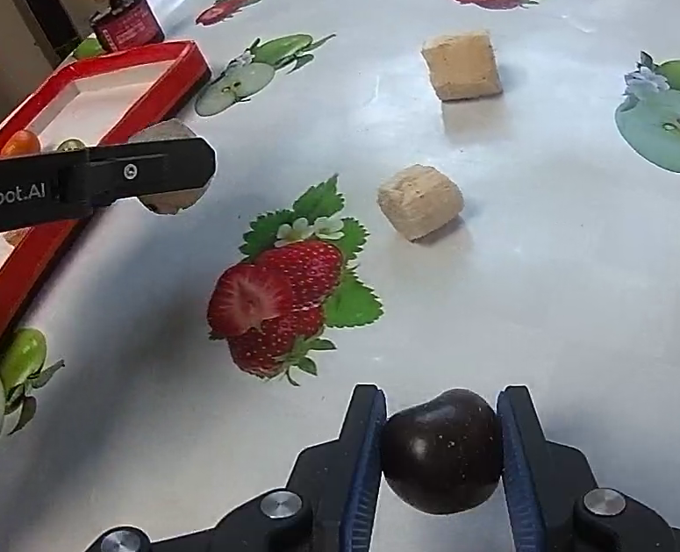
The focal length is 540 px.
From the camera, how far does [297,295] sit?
0.206m

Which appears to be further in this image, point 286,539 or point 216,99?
point 216,99

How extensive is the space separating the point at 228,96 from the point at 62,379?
0.200m

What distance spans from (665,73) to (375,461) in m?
0.232

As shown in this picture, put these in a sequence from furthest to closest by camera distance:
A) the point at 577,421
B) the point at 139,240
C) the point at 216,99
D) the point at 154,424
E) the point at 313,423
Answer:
the point at 216,99, the point at 139,240, the point at 154,424, the point at 313,423, the point at 577,421

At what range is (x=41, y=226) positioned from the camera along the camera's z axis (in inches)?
10.48

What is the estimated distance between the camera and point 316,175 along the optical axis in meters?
0.245

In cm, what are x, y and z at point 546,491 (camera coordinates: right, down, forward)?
(3.1, 3.5, 7.6)

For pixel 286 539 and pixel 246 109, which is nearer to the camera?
pixel 286 539

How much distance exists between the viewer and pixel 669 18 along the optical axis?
0.242 meters

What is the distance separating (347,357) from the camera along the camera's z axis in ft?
0.594

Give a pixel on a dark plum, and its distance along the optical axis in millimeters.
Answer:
[443, 451], 102 millimeters

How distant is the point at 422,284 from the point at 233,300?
77mm

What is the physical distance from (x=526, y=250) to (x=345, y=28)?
23.3 cm

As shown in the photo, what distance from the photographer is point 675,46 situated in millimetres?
225

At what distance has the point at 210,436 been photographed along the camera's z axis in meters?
0.180

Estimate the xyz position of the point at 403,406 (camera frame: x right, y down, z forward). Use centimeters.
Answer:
(1.9, 4.0, 16.3)

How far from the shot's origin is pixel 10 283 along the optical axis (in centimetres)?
25.3
